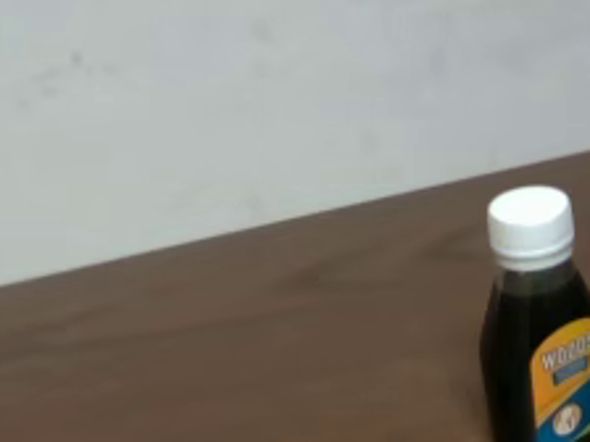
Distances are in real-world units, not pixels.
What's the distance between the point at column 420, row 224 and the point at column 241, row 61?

about 16.0 centimetres

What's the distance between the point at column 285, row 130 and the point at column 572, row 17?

about 20.4 centimetres

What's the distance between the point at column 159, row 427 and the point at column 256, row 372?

about 6.0 centimetres

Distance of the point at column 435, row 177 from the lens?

about 61.7 centimetres

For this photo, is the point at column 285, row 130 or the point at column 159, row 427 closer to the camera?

the point at column 159, row 427

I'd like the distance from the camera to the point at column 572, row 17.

about 57.3 centimetres

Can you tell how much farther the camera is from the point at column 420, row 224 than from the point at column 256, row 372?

about 11.3 centimetres

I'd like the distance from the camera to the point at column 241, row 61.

about 58.4 centimetres

